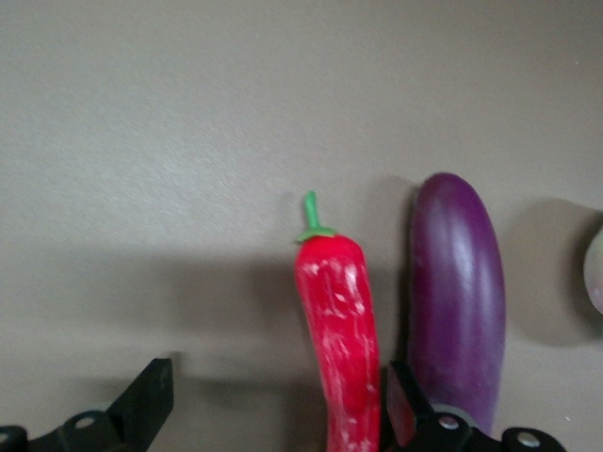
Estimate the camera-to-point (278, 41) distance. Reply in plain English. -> 16.7 centimeters or so.
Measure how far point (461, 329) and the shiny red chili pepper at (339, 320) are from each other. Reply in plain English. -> Estimated: 4.9 centimeters.
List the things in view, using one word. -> Vegetables
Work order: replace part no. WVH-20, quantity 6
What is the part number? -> WVH-20
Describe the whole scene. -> A red chili pepper with a green stem lies beside a purple eggplant on a plain beige-grey surface. Part of a pale rounded object shows at the right edge, and black gripper parts reach in from the bottom. Soft shadows fall across the surface.
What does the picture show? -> A shiny red chili pepper and a purple eggplant lie on a plain surface near black gripper fingers.
